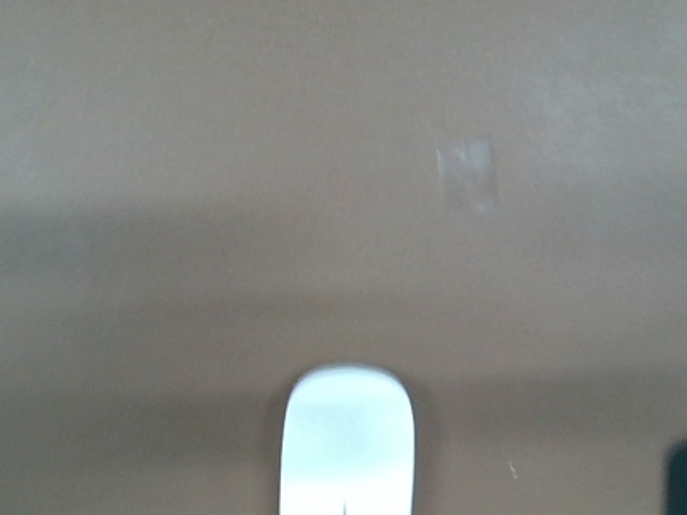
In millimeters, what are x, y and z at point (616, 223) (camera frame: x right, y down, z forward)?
(117, -14, 276)

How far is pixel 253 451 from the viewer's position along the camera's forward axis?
0.294 meters

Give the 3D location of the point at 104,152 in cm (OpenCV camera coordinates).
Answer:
(-10.2, -4.4, 27.4)

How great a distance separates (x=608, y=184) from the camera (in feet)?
0.899

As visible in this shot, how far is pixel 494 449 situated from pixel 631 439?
6.3cm

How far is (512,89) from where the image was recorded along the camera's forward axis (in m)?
0.269

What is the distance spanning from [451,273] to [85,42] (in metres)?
0.182

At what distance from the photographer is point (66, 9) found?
10.48 inches

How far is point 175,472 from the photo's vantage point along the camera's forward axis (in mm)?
296

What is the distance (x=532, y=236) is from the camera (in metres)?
0.278

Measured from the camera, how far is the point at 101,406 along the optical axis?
291mm

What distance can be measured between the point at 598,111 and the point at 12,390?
0.942ft

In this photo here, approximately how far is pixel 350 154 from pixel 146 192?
8.9 centimetres

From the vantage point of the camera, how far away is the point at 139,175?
0.904ft

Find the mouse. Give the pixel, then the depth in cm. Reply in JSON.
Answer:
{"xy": [347, 492], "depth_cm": 28.5}
